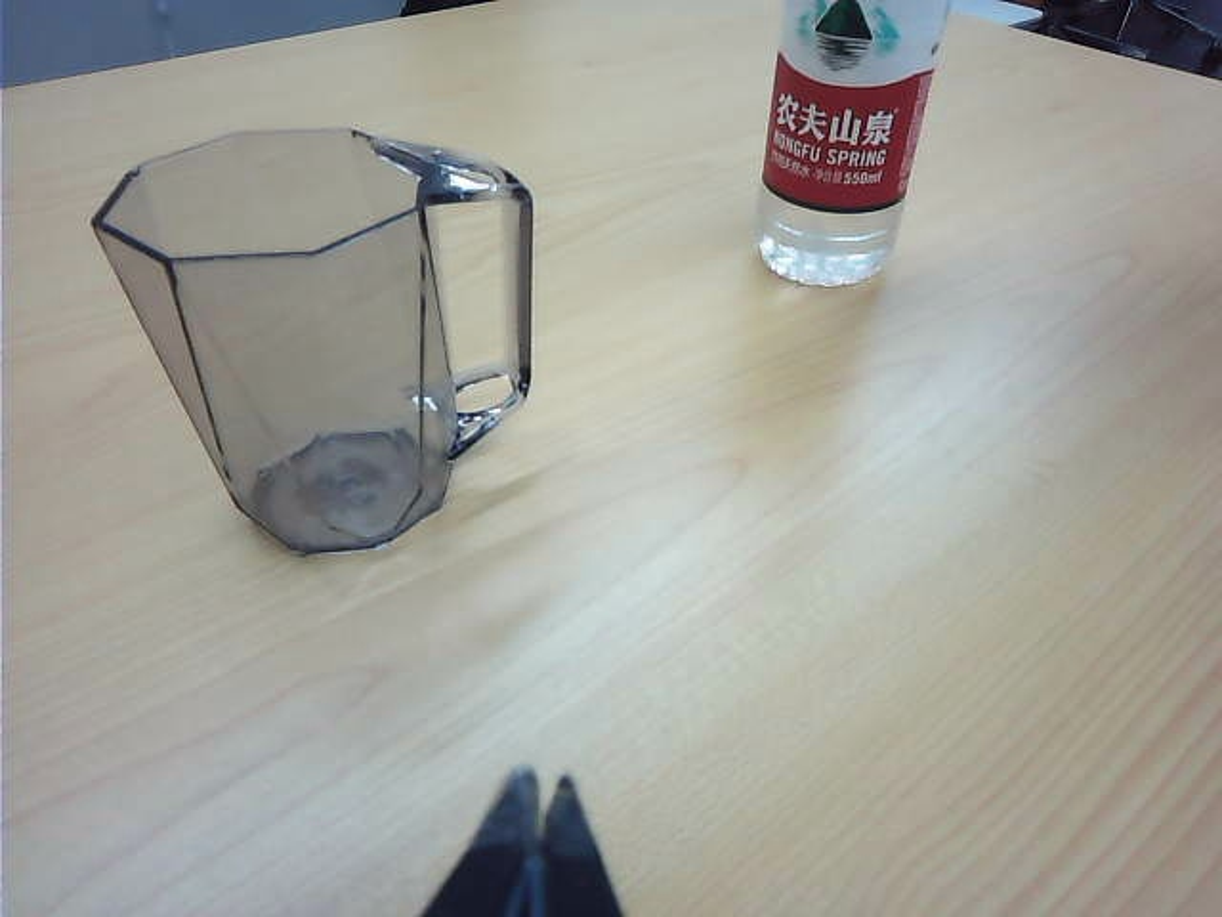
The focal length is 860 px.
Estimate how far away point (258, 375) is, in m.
0.215
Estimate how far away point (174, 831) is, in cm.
19.8
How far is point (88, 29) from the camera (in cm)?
151.3
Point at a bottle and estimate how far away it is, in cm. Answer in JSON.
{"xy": [854, 58], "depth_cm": 32.9}
